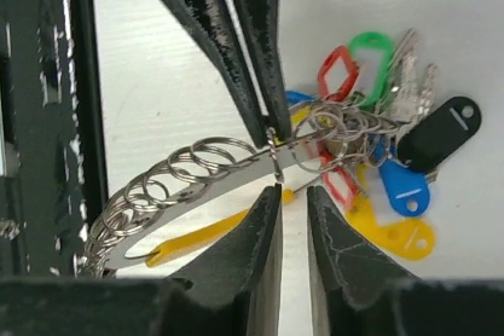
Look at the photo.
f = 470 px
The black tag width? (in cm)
2.2 centimetres

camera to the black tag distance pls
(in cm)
23.5 centimetres

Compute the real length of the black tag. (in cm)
4.6 centimetres

